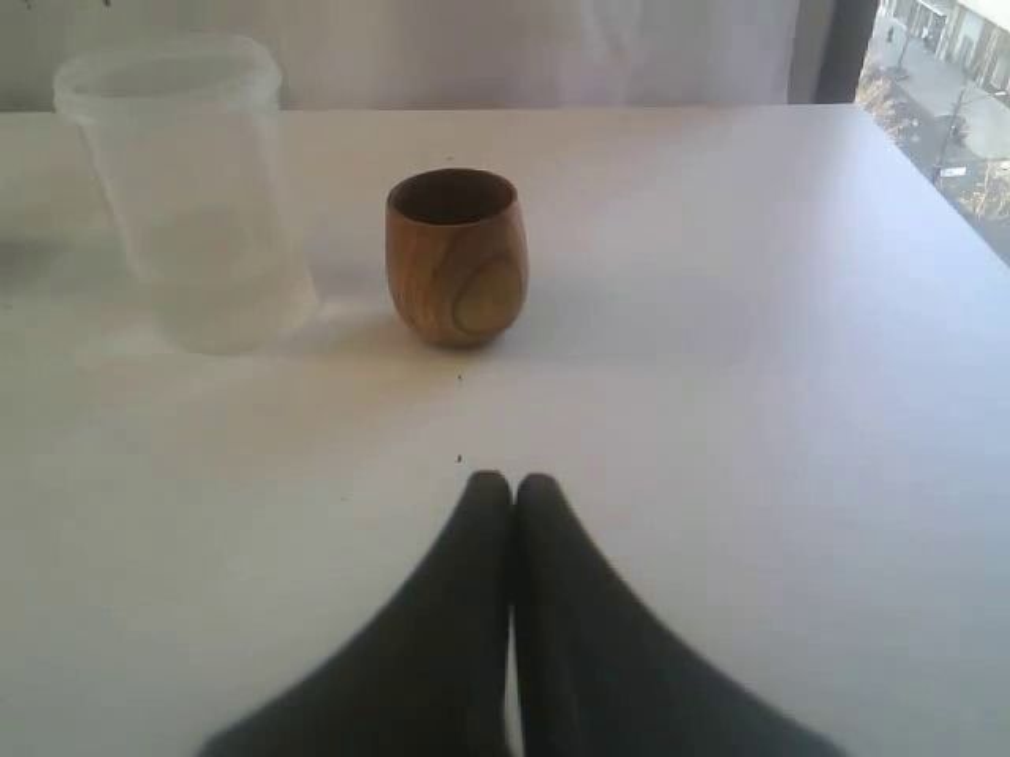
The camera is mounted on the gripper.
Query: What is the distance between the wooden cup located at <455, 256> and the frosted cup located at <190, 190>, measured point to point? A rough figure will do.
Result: about 14 centimetres
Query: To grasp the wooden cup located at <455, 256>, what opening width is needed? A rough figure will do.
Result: about 8 centimetres
